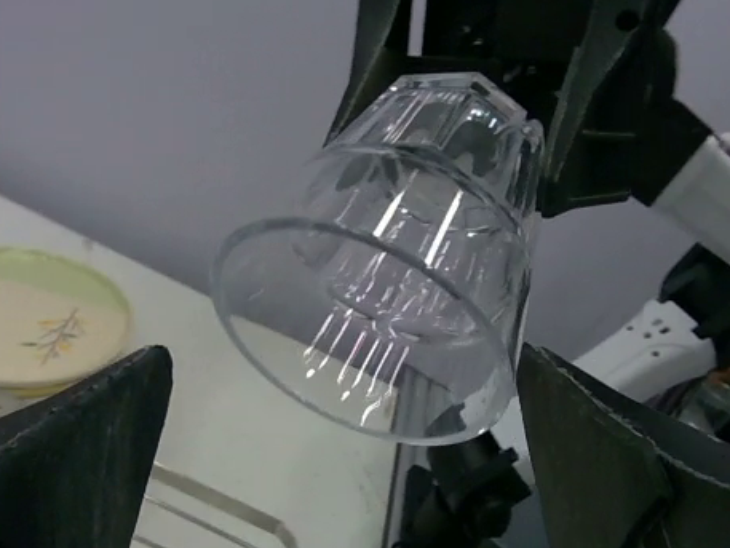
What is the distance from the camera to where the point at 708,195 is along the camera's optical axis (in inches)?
15.73

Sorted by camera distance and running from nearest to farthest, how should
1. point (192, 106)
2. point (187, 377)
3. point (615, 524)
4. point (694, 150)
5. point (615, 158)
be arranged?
point (615, 524) < point (615, 158) < point (694, 150) < point (187, 377) < point (192, 106)

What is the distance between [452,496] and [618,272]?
409 mm

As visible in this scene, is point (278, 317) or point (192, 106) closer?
point (278, 317)

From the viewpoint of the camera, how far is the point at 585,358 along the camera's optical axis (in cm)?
54.0

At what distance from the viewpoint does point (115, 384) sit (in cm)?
11.8

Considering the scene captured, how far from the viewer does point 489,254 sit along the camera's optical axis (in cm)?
13.5

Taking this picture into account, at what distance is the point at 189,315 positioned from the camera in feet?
2.51

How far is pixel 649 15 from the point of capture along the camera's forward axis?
206mm

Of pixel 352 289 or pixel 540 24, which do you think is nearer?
pixel 352 289

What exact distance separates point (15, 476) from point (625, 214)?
0.77 metres

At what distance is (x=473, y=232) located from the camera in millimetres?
135

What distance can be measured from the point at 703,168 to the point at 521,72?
0.20 m

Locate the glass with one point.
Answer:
(387, 258)

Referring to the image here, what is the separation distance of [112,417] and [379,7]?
0.594 feet

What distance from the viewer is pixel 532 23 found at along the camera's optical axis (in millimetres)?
237

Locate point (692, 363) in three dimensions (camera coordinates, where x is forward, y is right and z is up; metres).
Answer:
(0.500, 0.267, -0.073)

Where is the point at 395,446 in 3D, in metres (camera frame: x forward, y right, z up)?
(0.723, 0.035, -0.201)
